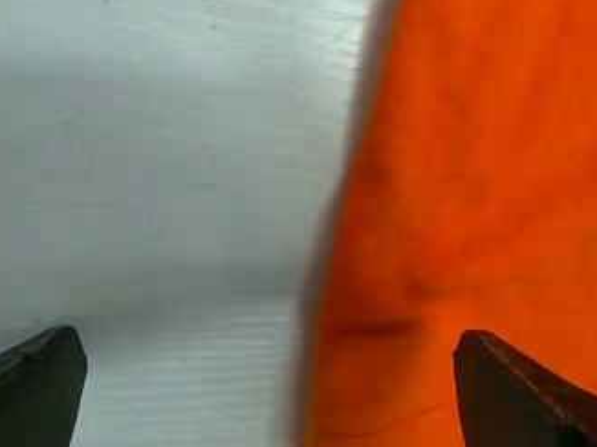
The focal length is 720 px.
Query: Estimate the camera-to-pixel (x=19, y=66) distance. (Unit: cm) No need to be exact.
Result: 12 centimetres or so.
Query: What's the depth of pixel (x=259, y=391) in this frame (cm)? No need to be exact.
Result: 17 centimetres.
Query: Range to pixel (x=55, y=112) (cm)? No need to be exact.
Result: That's 12 centimetres.
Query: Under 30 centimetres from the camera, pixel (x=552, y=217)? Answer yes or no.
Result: yes
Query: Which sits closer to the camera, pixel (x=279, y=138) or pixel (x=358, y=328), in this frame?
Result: Pixel (x=279, y=138) is nearer.
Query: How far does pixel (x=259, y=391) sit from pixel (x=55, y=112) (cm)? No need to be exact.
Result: Around 8 centimetres.
